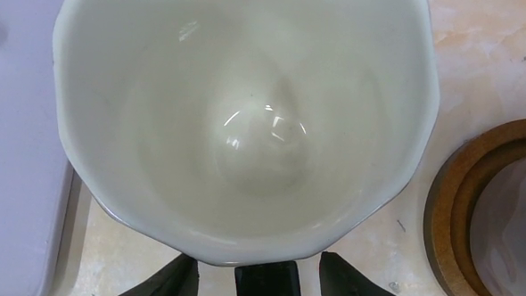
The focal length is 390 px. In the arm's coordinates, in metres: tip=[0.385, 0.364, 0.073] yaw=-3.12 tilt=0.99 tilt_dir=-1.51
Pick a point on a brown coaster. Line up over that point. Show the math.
Brown coaster: pixel (521, 136)
Spot straight below the gripper: (261, 258)
Gap right in the image ~ 0.126 m
Gap up in the image ~ 0.060 m
Image right, in the arm's axes = (cos(yaw), sin(yaw)) = (cos(-3.12), sin(-3.12)) = (-1.000, -0.022)
Image up, in the arm's axes = (-sin(yaw), cos(yaw)) = (0.022, -1.000)
Move = gap right * image right + gap up * image up = 0.126 * (-1.000, -0.022) + 0.060 * (0.022, -1.000) = (-0.125, -0.063) m
New position = tip + move = (0.385, 0.364) + (-0.125, -0.063) = (0.260, 0.301) m
Distance to move = sqrt((-0.125)**2 + (-0.063)**2) = 0.140 m
Lined up before the move (within 0.02 m)? 0.140 >= 0.02, so no
